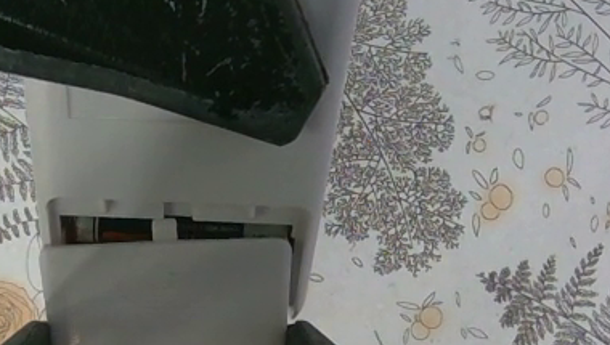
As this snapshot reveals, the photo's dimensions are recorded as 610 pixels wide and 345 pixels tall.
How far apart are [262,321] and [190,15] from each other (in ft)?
0.209

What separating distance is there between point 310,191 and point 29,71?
0.175ft

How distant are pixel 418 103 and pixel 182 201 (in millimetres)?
210

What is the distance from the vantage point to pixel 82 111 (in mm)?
114

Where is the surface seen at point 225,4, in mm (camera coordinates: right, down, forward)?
(-11, -23, 98)

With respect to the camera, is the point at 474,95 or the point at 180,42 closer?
the point at 180,42

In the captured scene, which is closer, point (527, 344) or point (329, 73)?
point (329, 73)

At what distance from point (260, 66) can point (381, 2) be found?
0.222 m

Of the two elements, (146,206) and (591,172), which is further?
(591,172)

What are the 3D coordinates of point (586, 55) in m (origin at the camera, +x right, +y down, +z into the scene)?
(0.117, -0.048, 0.329)

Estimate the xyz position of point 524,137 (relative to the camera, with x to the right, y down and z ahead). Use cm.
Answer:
(9.2, -1.4, 32.4)

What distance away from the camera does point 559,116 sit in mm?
327

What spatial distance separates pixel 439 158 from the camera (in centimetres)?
31.9

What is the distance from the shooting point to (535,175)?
1.066 ft

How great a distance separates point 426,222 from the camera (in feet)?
1.042

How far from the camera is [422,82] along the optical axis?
31.8 centimetres

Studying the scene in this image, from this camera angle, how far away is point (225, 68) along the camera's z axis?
0.103 m

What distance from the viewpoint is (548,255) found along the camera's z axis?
326mm

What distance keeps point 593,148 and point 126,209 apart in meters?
0.258

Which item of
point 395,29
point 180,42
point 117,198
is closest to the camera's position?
point 180,42

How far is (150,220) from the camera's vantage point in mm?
126

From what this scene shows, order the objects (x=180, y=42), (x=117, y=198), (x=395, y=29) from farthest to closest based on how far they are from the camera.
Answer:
1. (x=395, y=29)
2. (x=117, y=198)
3. (x=180, y=42)
